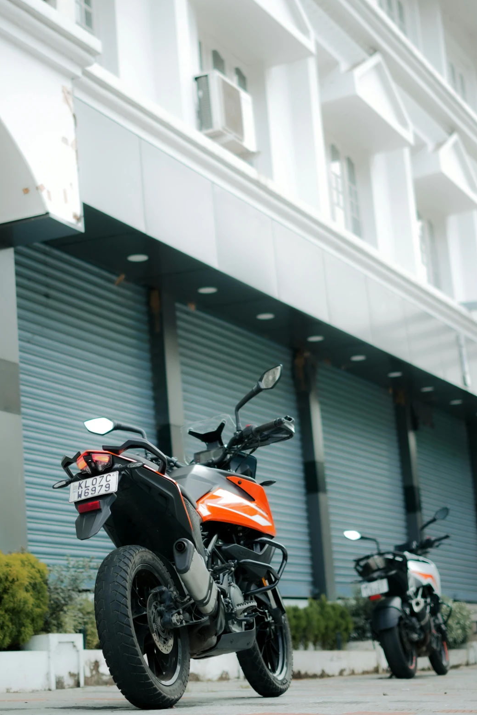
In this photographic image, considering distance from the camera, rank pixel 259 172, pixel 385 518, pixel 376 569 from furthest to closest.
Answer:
pixel 385 518, pixel 259 172, pixel 376 569

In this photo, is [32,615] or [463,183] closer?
[32,615]

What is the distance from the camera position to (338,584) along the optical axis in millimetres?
15849

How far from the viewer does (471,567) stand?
2167 centimetres

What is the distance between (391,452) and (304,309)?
6.03 metres

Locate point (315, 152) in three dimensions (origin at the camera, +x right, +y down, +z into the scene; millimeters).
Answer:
(1066, -2859, 15893)

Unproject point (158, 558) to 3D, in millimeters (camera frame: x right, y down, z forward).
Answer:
(-371, 926, 5293)

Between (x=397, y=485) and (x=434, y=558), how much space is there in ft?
6.44

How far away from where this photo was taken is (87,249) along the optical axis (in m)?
10.8

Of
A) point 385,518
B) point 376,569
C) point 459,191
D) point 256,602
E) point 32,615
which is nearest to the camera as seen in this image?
point 256,602

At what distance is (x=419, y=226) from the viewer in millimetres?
21841

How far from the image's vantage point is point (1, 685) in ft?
25.5

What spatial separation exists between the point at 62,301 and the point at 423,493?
1069 cm

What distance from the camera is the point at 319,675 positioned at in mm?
12007

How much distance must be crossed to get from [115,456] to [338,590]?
435 inches

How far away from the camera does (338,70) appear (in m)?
17.4

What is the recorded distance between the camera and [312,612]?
13.5 m

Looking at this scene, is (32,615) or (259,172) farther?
(259,172)

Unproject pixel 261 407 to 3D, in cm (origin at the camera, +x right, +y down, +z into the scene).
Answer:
(29, 63, 1448)

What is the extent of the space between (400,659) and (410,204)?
1127 cm

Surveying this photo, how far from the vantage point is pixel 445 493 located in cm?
2107

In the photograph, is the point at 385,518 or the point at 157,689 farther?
the point at 385,518

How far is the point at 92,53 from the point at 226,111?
3.79 m
